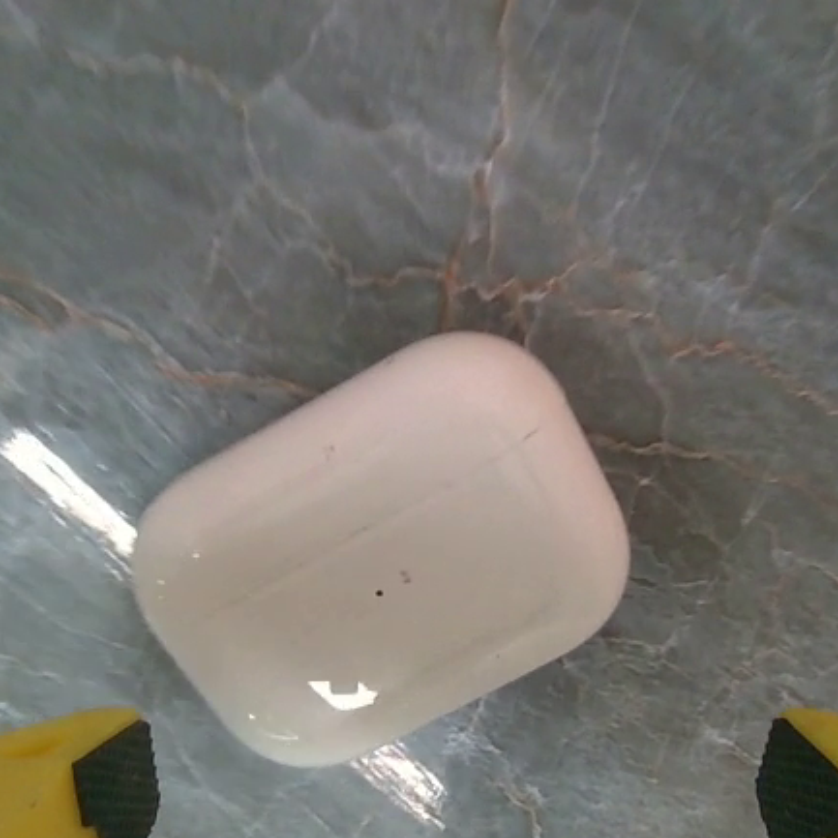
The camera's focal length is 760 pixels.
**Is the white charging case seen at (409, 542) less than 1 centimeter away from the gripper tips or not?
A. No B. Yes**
A

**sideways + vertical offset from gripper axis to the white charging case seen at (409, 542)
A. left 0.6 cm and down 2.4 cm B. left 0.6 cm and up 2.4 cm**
B

